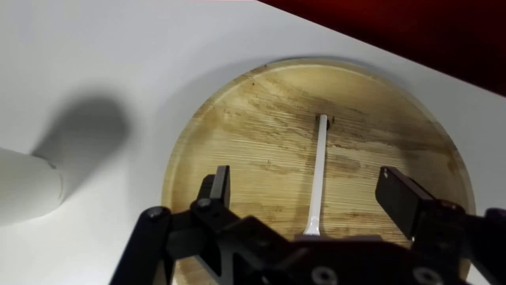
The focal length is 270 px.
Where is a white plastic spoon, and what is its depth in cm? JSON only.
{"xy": [319, 170], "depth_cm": 25.5}
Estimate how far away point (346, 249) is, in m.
0.08
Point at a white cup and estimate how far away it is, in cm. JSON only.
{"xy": [27, 185], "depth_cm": 20.7}
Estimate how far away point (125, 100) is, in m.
0.27
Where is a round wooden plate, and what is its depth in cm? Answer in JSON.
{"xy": [257, 138], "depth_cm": 26.0}
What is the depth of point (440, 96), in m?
0.27
